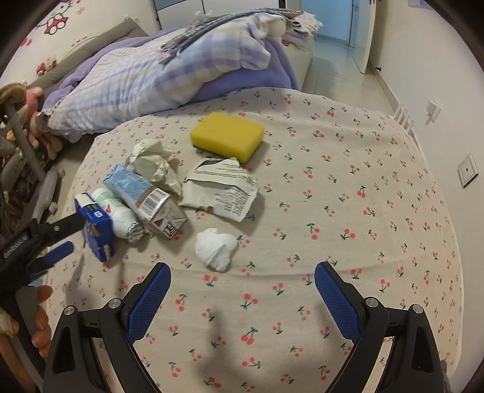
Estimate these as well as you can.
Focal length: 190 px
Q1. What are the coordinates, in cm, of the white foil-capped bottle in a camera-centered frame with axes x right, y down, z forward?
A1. (-14.4, 0.4, 18.3)

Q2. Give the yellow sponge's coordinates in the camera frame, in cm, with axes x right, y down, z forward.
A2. (-2.0, -9.7, 22.1)

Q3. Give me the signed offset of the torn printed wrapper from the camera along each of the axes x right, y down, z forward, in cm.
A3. (-2.3, -2.5, 20.5)

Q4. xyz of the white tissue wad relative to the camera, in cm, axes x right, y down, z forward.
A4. (-2.5, 3.2, 16.8)

